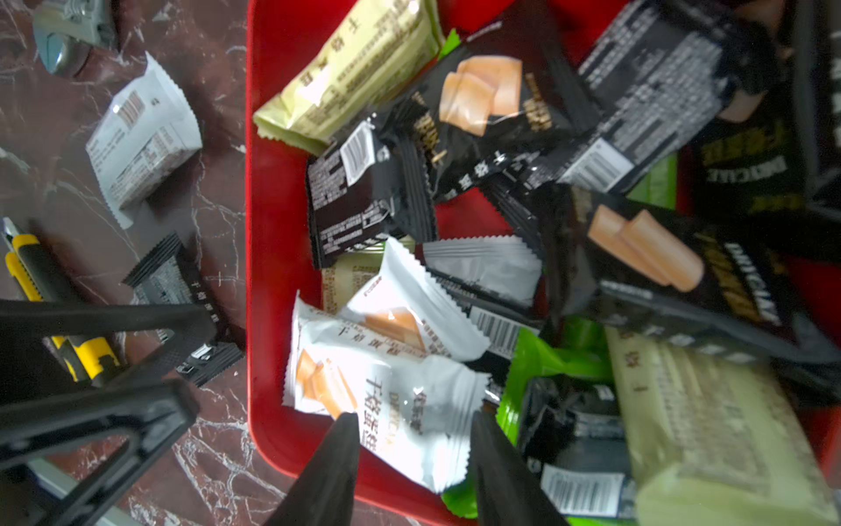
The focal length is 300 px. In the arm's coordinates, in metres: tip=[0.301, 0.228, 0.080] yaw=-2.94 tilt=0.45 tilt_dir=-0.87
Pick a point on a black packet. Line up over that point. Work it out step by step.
Black packet: pixel (164, 280)
Where the gripper would land: (421, 408)
Offset right in the image ≈ -0.176 m
Offset up in the image ≈ 0.031 m
Image right, in the arm's axes = (cos(yaw), sin(yaw)) = (cos(-2.94), sin(-2.94)) = (-0.980, -0.200)
Image up, in the arm's axes = (-sin(yaw), cos(yaw)) = (0.200, -0.980)
Move = offset right * image right + offset up * image up = -0.176 * (-0.980, -0.200) + 0.031 * (0.200, -0.980) = (0.179, 0.005) m
Target = tip + move = (0.301, 0.228) + (0.179, 0.005) = (0.480, 0.233) m
Distance to move = sqrt(0.179^2 + 0.005^2) = 0.179 m
Lined up already (within 0.02 m)? 0.179 >= 0.02, so no
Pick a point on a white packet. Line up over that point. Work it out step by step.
White packet: pixel (144, 139)
Where the gripper would land: (421, 408)
Offset right in the image ≈ -0.177 m
Offset up in the image ≈ 0.111 m
Image right, in the arm's axes = (cos(yaw), sin(yaw)) = (cos(-2.94), sin(-2.94)) = (-0.980, -0.200)
Image up, in the arm's axes = (-sin(yaw), cos(yaw)) = (0.200, -0.980)
Move = offset right * image right + offset up * image up = -0.177 * (-0.980, -0.200) + 0.111 * (0.200, -0.980) = (0.196, -0.073) m
Target = tip + move = (0.301, 0.228) + (0.196, -0.073) = (0.497, 0.155) m
Distance to move = sqrt(0.196^2 + (-0.073)^2) = 0.209 m
Lined up already (within 0.02 m)? 0.209 >= 0.02, so no
